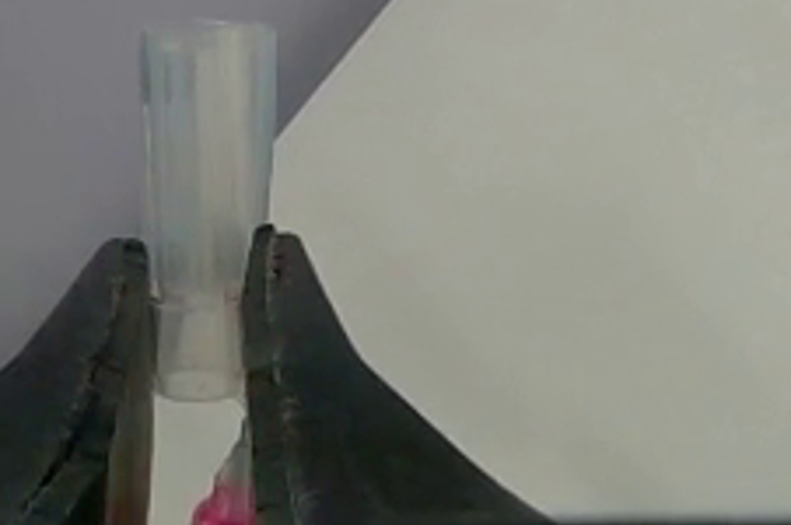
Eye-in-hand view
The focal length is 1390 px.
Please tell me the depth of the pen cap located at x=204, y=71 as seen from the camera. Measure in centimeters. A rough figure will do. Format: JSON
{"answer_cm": 14}
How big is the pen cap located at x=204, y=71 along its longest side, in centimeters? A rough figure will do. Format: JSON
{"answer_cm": 4}
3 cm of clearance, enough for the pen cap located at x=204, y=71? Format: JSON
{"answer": true}
